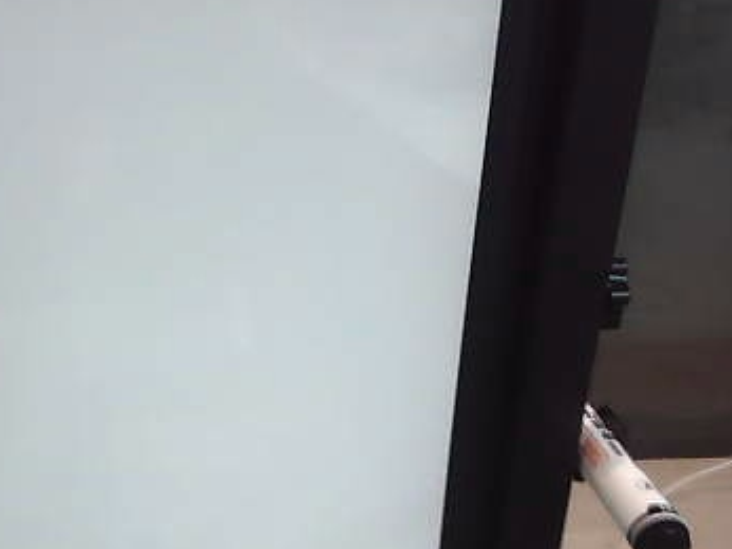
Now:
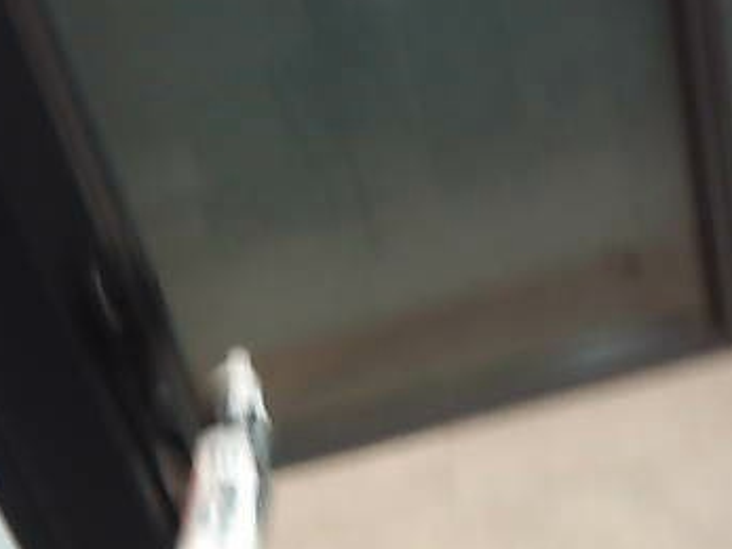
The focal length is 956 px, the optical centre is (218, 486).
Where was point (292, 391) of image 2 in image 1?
hidden
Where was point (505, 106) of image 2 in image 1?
hidden
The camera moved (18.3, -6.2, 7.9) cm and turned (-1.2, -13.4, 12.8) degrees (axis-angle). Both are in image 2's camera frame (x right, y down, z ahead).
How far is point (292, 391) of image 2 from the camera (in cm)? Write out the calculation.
In image 1: hidden, so can't triangulate
Depth by eye ≈ 206.1 cm
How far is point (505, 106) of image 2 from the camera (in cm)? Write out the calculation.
In image 1: hidden, so can't triangulate
Depth by eye ≈ 175.8 cm
